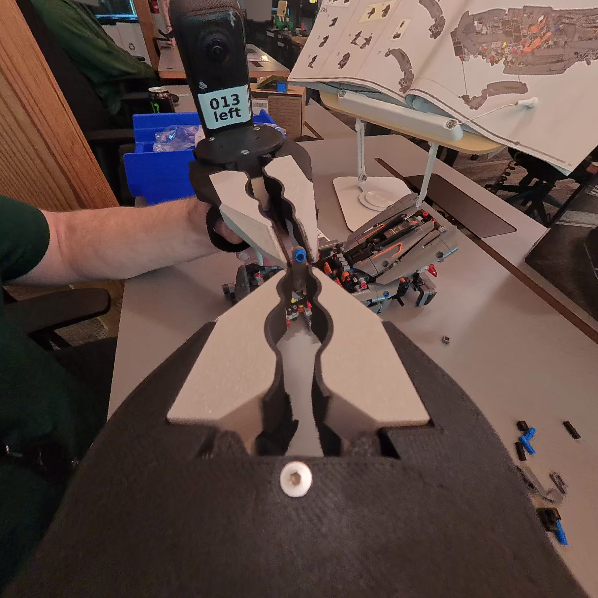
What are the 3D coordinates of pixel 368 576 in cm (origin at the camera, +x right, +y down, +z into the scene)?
(1.0, 4.1, 3.9)

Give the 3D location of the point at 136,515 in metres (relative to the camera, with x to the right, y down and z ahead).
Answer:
(-0.027, 0.036, 0.045)

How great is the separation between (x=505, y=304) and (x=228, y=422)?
452 millimetres

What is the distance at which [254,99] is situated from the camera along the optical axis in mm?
889

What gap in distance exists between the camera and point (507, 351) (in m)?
0.334

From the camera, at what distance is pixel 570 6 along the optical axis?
0.314 meters

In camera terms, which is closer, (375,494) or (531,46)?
(375,494)

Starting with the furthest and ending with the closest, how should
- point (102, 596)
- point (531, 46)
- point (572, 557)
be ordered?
1. point (531, 46)
2. point (572, 557)
3. point (102, 596)

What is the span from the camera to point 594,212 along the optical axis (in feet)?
1.153

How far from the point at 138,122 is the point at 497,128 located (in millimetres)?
658

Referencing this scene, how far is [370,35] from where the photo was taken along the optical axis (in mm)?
412

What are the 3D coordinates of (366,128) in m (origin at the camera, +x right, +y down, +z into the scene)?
(0.709, -1.795, 2.773)

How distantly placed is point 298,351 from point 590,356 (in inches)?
14.46

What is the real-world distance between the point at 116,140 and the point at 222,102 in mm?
873

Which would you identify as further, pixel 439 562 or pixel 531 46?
pixel 531 46

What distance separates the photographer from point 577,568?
0.208 m

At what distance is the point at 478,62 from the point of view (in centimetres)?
34.0

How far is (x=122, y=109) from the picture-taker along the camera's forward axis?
1.251 m

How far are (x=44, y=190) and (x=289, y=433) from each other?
742 millimetres

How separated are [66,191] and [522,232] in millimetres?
965

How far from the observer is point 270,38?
477.1 cm

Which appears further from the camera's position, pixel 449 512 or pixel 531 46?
pixel 531 46

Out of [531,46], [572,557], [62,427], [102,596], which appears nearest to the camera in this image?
[102,596]
